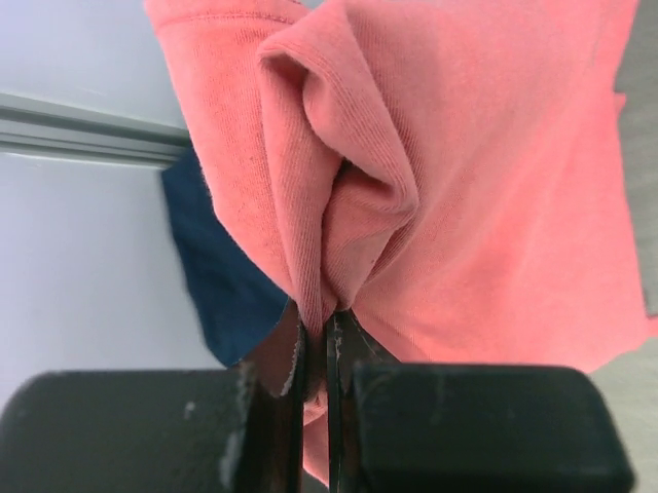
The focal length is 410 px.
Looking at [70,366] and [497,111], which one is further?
[70,366]

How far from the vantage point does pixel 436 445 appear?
1.19 inches

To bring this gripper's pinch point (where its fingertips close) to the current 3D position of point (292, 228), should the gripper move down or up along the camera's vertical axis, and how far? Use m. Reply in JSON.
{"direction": "up", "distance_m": 0.023}

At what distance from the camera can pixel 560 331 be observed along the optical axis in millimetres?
245

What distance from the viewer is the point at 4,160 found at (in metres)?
0.28

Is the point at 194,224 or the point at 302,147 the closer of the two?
the point at 302,147

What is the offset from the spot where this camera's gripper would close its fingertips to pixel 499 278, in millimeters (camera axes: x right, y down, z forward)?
(93, -2, 63)

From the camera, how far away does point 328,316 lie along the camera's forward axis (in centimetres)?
11.5

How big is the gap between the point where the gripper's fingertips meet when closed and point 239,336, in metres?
0.20

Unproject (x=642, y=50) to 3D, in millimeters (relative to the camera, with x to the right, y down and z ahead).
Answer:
(187, -118, 239)

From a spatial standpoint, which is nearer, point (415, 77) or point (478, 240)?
point (415, 77)

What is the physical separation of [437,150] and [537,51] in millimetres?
76

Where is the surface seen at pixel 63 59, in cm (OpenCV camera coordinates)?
(-17.1, -12.2, 25.6)

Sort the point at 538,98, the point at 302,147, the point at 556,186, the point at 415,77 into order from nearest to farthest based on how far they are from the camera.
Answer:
the point at 302,147 → the point at 415,77 → the point at 538,98 → the point at 556,186

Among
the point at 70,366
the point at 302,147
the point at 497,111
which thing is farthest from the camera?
the point at 70,366

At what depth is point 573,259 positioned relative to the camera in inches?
9.33

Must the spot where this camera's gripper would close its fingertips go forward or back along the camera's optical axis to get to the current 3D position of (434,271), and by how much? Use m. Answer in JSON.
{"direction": "forward", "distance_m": 0.023}

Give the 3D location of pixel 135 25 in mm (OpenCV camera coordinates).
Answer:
(-127, -146, 261)

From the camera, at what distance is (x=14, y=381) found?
26.0 cm

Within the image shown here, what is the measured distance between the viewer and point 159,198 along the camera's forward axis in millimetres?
379

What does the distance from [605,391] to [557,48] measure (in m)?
0.22

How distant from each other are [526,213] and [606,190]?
66 mm

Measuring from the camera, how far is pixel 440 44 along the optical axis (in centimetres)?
12.7

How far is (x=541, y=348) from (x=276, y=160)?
0.716 ft

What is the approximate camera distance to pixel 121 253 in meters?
0.34

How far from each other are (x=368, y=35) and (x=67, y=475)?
11.1 cm

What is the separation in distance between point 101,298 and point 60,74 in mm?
163
